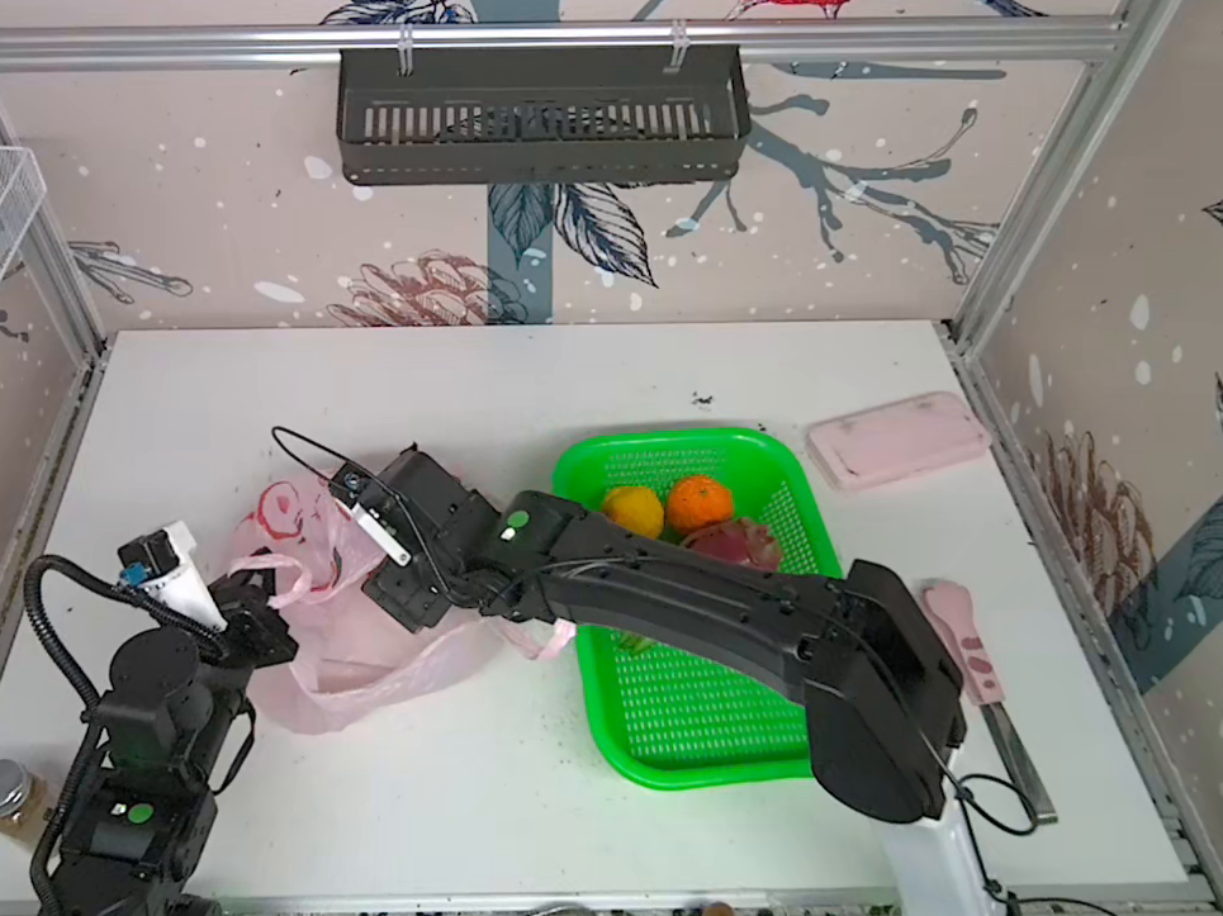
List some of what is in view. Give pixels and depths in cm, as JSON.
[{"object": "metal tongs", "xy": [532, 915], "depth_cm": 78.0}]
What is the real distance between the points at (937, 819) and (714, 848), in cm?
33.7
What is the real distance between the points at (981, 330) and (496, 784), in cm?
90.4
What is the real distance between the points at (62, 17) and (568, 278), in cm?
66.2
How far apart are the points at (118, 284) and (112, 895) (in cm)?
86.7
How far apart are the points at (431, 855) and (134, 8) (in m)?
0.885
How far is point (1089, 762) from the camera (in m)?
0.884
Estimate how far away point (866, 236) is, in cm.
119.1
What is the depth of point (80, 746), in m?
0.611
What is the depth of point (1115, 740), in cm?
88.9
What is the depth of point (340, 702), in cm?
79.4
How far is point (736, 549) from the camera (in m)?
0.931
